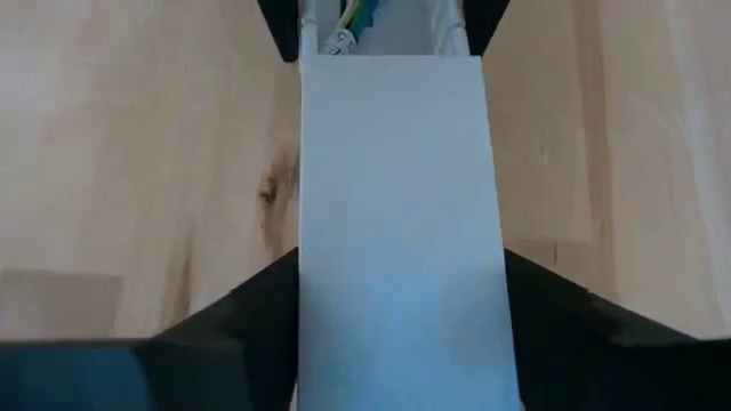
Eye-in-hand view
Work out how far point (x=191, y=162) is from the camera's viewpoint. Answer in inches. 5.8 inches, roughly.
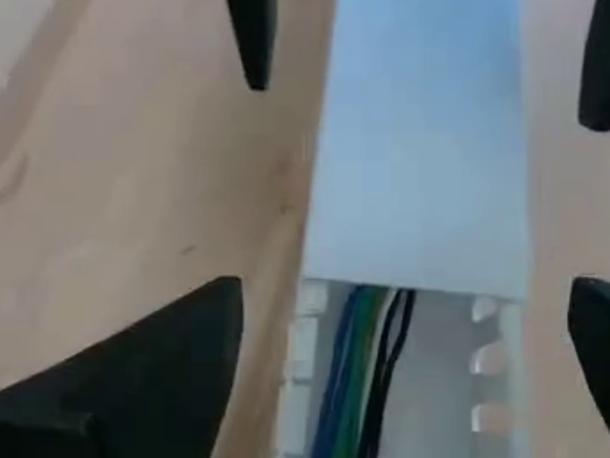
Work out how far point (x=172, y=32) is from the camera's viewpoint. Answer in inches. 8.1 inches, roughly.
